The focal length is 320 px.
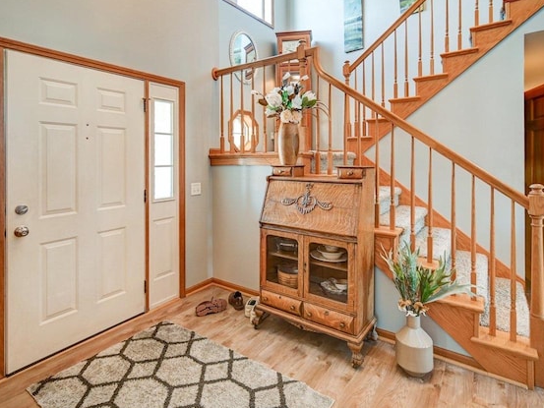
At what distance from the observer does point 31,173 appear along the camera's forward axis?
6.89ft

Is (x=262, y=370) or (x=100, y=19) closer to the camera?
(x=262, y=370)

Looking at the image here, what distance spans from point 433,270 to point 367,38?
3.42m

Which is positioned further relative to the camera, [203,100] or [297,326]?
[203,100]

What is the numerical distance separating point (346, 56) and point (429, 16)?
1.07 metres

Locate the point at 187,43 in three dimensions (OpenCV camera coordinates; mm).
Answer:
(-804, -1531, 3061)

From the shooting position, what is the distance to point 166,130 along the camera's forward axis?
2921mm

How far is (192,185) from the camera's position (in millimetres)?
3170

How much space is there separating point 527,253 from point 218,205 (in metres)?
2.93

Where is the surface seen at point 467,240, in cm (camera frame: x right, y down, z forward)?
(180, 33, 287)

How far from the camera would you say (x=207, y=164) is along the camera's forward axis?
3.31m

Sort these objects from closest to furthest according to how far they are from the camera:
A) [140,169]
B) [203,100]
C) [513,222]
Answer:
[513,222] → [140,169] → [203,100]

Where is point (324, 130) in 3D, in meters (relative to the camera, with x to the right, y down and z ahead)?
(0.75, -1.05, 4.51)

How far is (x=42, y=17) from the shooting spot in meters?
2.11

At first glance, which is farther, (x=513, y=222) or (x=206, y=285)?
(x=206, y=285)

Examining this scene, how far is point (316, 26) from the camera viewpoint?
4613 mm

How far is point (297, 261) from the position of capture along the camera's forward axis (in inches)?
90.3

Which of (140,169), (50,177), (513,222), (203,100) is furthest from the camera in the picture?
(203,100)

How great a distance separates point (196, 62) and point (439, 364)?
3.24 meters

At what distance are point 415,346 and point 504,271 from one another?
150cm

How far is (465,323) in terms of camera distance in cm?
194

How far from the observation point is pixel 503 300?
2276 millimetres

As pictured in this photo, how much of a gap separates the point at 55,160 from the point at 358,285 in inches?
86.0
